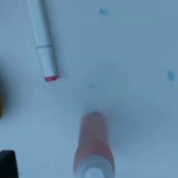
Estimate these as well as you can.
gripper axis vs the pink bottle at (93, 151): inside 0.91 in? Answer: nope
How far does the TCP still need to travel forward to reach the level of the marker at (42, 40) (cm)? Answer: 16 cm
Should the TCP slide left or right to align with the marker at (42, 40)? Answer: left
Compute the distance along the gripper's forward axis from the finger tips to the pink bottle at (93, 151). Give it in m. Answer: 0.06 m
